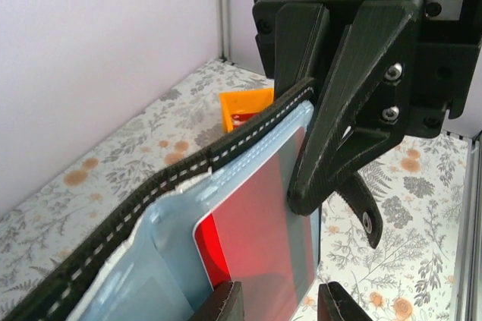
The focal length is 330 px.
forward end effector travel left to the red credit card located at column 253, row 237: 1 centimeter
